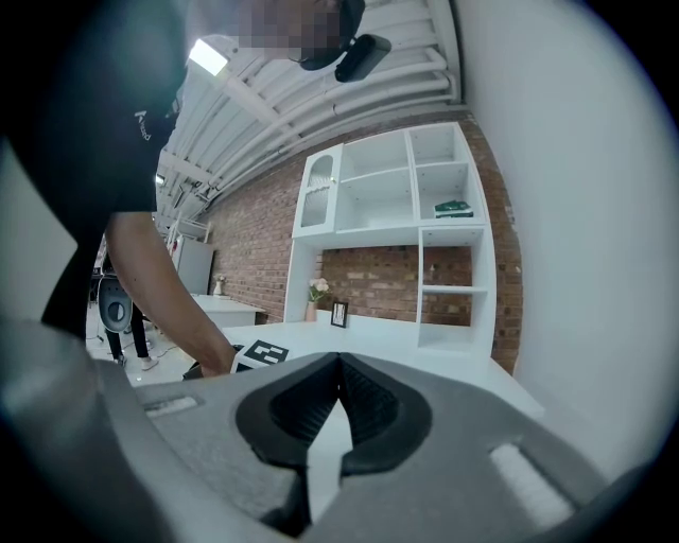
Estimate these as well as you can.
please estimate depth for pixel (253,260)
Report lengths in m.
1.729
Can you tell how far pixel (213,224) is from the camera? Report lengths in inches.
104.7
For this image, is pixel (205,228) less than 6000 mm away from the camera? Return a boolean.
true
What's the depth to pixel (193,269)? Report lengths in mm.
1958
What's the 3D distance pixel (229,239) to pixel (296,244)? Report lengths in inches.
71.8
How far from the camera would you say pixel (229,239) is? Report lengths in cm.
214.7
